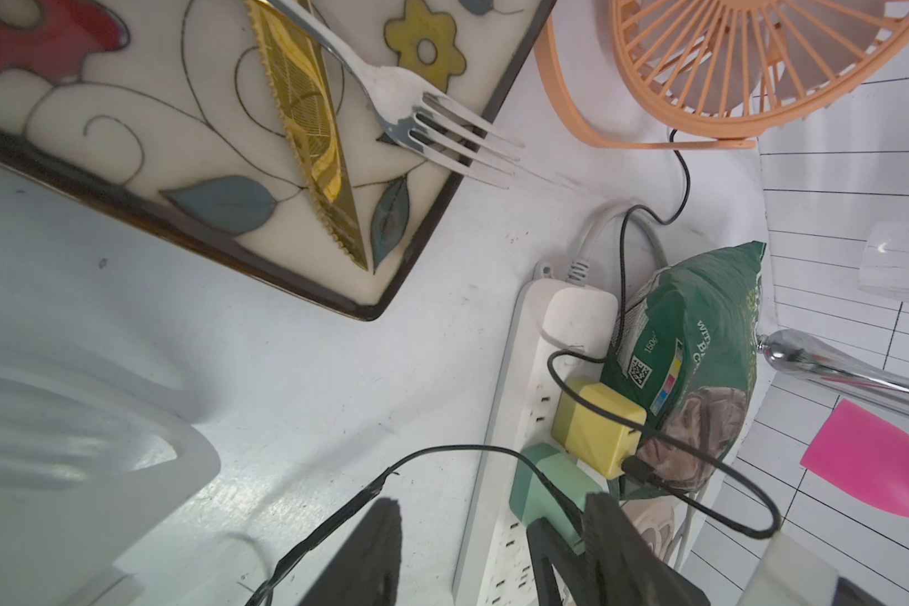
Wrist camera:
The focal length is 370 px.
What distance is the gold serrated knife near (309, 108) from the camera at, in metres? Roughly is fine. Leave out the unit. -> 0.12
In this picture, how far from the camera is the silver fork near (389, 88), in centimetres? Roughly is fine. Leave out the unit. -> 14
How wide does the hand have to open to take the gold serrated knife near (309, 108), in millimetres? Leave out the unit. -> 17
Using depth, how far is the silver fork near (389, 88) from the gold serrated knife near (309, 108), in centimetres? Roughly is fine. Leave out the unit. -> 3
